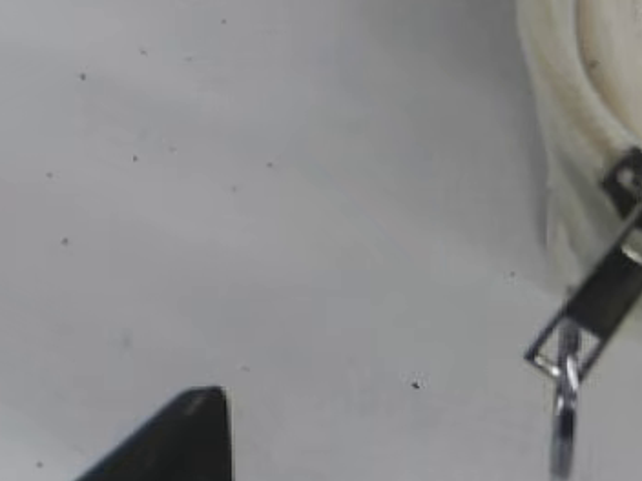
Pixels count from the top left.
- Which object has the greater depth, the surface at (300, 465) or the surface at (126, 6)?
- the surface at (126, 6)
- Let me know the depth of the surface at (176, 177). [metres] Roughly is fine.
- 0.27 meters
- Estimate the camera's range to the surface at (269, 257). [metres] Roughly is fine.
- 0.26 meters
